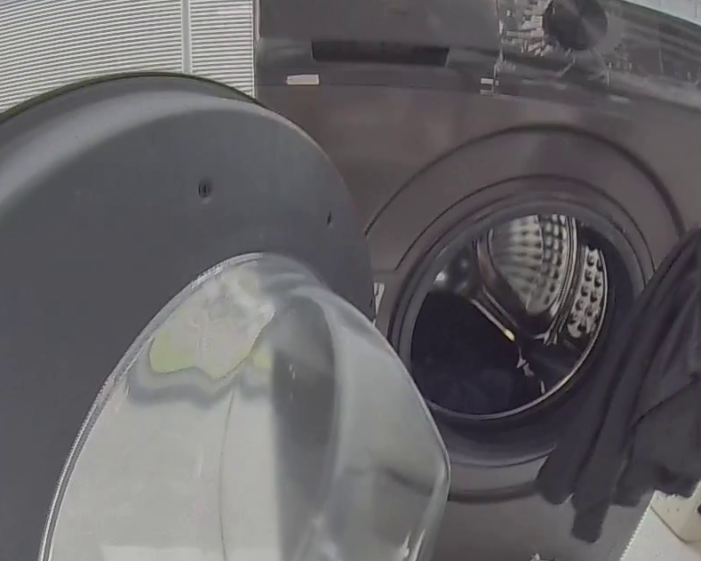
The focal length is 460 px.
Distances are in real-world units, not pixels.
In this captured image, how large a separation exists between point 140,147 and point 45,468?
0.110m

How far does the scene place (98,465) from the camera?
0.138m

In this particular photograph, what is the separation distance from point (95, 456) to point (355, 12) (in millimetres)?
385

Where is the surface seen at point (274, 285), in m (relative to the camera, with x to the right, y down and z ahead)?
(-0.038, 0.002, 0.234)

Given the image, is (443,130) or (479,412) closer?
(443,130)

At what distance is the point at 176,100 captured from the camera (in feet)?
0.540

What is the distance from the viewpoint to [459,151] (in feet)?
1.415

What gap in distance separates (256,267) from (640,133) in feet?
1.433

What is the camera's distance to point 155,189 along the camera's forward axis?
153mm

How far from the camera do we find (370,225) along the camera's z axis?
0.440m

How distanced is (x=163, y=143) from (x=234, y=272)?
71 mm

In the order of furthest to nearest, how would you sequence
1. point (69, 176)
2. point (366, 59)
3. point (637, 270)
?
point (637, 270) → point (366, 59) → point (69, 176)

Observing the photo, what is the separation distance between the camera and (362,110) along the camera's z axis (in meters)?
0.405

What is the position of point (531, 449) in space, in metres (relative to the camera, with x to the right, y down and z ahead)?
(0.237, 0.211, 0.554)

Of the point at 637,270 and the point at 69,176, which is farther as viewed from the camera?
the point at 637,270

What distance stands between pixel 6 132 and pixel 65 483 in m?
0.115

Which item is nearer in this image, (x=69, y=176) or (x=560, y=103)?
(x=69, y=176)

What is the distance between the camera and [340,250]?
321 millimetres

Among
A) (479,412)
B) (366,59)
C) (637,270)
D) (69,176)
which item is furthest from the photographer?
(479,412)

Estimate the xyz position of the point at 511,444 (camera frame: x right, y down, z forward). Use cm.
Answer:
(21.0, 20.6, 55.8)

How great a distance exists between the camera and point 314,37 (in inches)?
14.66

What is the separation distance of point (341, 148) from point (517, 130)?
17.1cm

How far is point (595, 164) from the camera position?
453mm
